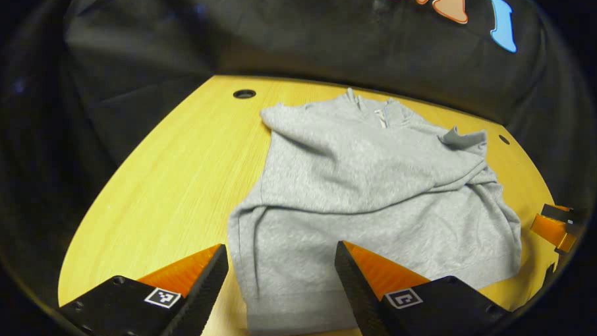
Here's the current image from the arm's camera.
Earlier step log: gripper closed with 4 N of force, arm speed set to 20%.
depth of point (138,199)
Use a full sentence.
In camera coordinates, point (138,199) has a depth of 21.8 centimeters.
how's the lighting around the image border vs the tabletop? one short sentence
The tabletop is brightly lit while the border of the image is dark.
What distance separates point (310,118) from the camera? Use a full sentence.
Point (310,118) lies at roughly 31.1 centimeters from the camera.
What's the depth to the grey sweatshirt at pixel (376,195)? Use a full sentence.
The grey sweatshirt at pixel (376,195) lies at roughly 22.9 centimeters from the camera.
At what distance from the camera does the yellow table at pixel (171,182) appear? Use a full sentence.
The yellow table at pixel (171,182) appears at a camera distance of 24.9 centimeters.
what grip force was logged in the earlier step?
4 N
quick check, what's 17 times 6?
It's 102
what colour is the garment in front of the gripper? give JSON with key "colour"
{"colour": "grey"}
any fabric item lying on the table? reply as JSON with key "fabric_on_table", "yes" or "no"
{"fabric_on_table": "yes"}
